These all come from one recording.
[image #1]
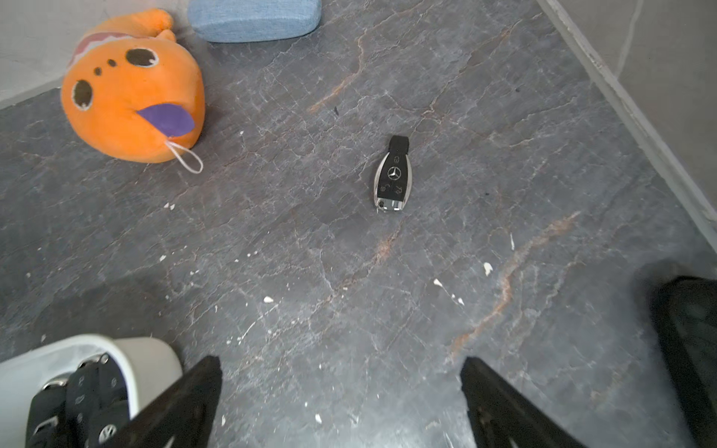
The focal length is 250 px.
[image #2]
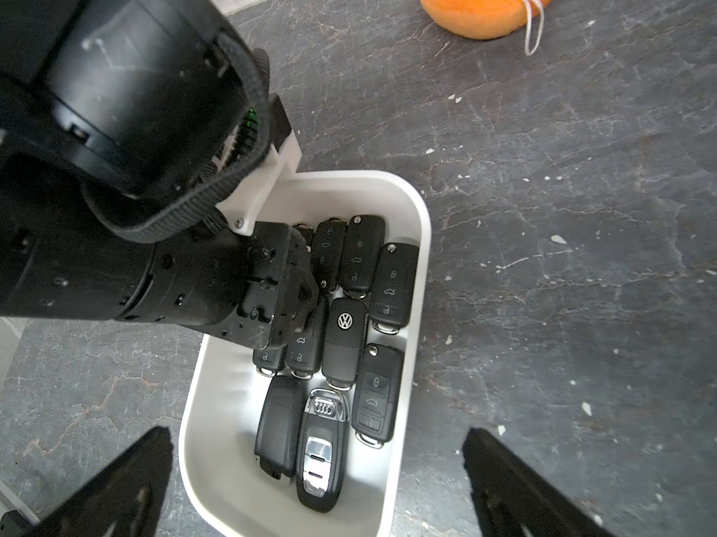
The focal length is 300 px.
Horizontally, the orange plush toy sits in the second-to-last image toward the left.
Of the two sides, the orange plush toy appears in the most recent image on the right.
